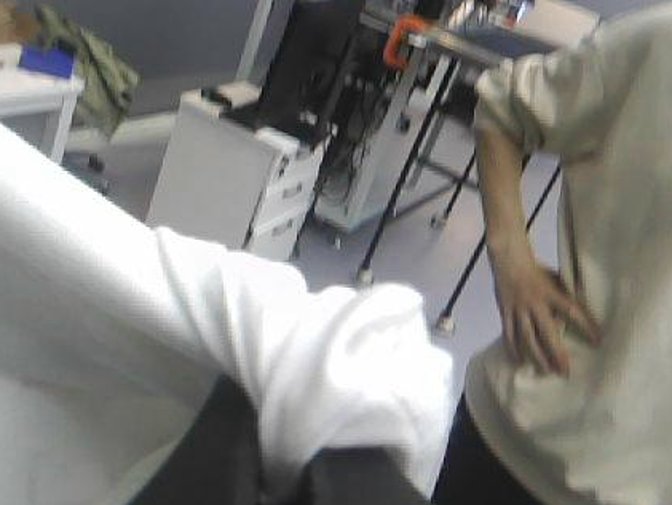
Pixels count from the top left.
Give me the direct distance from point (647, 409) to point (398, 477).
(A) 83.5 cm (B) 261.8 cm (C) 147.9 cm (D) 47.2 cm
A

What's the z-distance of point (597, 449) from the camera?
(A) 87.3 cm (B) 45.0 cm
A

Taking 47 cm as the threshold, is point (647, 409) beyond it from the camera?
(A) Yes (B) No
A

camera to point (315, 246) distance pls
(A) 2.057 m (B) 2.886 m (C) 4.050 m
B

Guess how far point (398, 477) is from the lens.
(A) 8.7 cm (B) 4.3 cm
A

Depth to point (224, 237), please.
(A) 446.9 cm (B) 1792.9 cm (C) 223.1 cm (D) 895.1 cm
C

